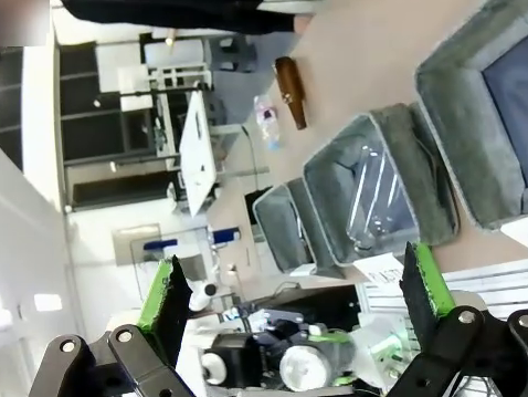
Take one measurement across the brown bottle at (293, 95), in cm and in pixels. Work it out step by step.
Physical size ≈ 19.2 cm
Opposite edges: (282, 56), (303, 129)
Size in the image = √((303 - 282)² + (129 - 56)²) = 76 px
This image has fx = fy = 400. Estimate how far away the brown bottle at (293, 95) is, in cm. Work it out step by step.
Distance from the camera = focal length × physical size / size in the image = 400 × 19.2 / 76 = 101.1 cm
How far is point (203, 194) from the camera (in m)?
2.550
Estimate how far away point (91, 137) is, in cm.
568.9
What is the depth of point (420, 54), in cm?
58.8
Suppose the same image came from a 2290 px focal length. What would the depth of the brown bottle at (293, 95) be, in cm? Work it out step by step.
Distance from the camera = focal length × physical size / size in the image = 2290 × 19.2 / 76 = 578.5 cm
